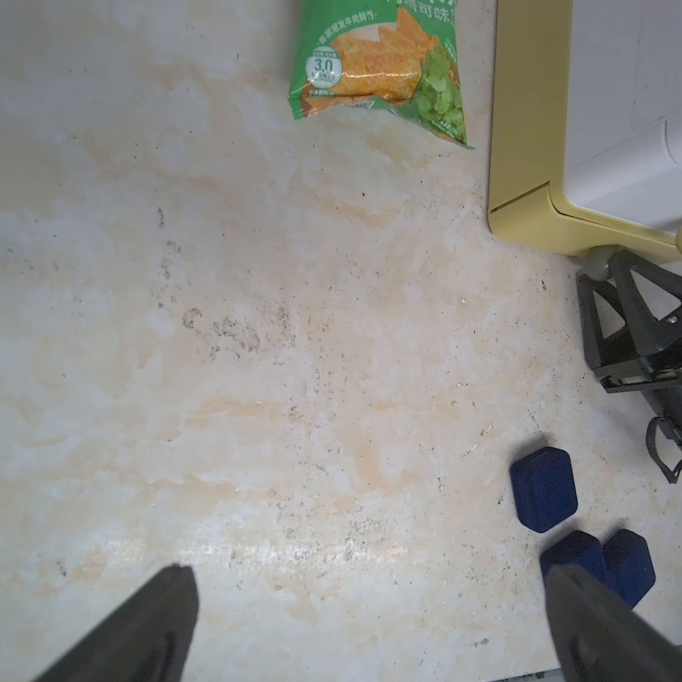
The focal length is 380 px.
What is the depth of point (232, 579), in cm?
24.7
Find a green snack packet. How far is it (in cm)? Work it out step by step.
Location: (378, 48)
Opposite edges: (294, 73), (458, 73)
Size in pixels = 458 - 294 = 164 px
True size ≈ 10.2 cm
Depth = focal length × true size / size in pixels = 380 × 10.2 / 164 = 23.6 cm
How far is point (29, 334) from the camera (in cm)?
20.3
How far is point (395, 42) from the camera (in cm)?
22.1
